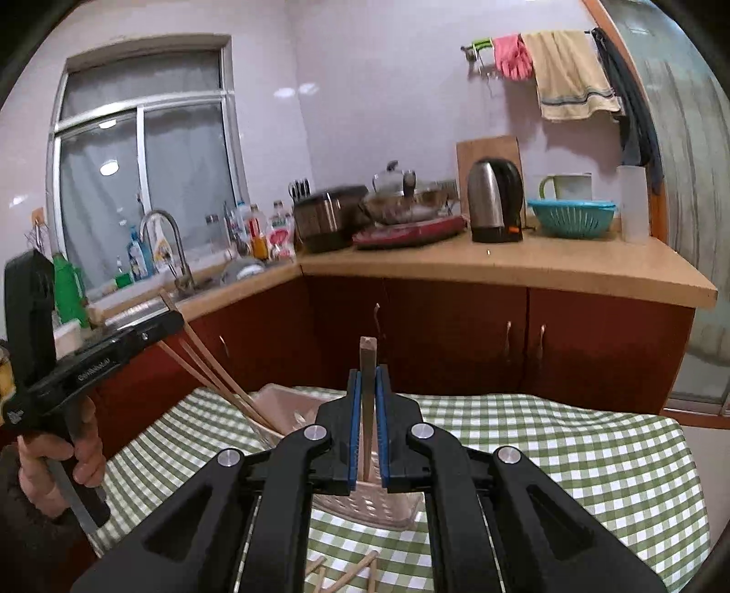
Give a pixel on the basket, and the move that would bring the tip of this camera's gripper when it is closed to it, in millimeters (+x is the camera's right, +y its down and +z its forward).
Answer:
(365,501), offset (-3, 156, 102)

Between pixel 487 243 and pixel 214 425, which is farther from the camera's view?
pixel 487 243

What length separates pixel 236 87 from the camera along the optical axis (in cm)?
109.2

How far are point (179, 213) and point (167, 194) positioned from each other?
13.7 cm

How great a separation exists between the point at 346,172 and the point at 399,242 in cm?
82.9

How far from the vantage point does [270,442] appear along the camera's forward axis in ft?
0.84

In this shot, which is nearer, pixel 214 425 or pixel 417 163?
pixel 214 425

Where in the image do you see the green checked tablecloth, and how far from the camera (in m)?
[570, 464], 0.247 m

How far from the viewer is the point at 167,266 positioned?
1075 mm

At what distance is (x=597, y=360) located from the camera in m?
0.40

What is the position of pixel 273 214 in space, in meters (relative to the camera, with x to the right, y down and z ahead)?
(-0.434, -0.433, 1.202)

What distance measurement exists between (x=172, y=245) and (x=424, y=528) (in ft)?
4.67

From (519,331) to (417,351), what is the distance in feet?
0.94

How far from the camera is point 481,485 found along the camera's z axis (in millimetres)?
60

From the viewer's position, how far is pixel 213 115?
47.68 inches

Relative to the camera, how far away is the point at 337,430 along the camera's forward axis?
0.270ft

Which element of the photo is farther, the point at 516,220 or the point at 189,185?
the point at 189,185

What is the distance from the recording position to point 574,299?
1.324 feet

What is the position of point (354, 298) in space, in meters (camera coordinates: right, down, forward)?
(-0.035, -0.028, 0.814)
